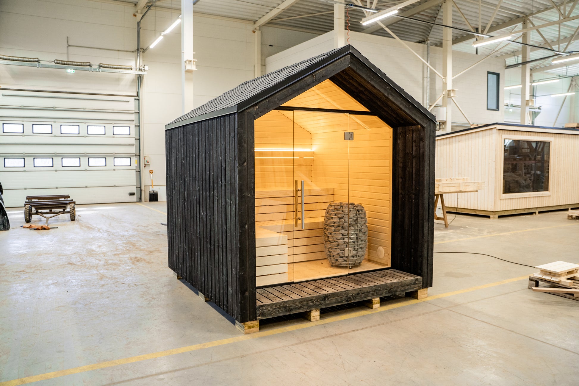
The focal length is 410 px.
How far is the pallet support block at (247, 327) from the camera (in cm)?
463.7
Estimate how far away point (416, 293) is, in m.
5.855
